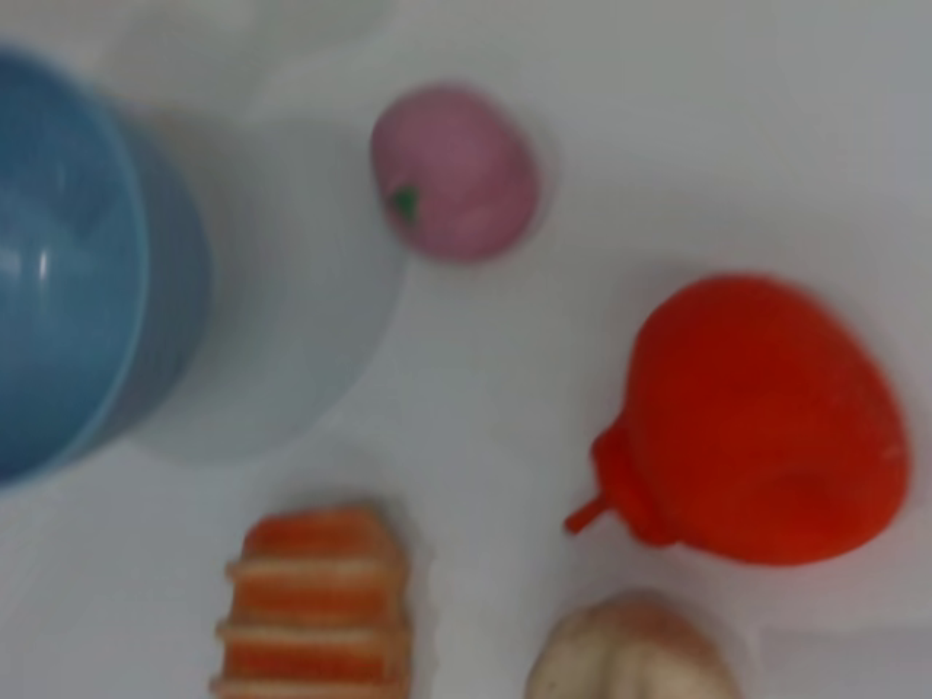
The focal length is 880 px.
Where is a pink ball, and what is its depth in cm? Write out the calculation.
Pixel: (457, 178)
Endpoints: (425, 87), (486, 257)
Size in pixels = sqrt((486 - 425)**2 + (257 - 87)**2) = 181 px
True size ~ 6.5 cm
Distance from the camera = focal length * true size / size in pixels = 880 * 6.5 / 181 = 31.6 cm
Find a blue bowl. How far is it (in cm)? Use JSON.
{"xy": [105, 255], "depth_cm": 35.7}
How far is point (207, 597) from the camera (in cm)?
32.8
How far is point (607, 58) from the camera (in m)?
0.340
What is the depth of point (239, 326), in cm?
36.2
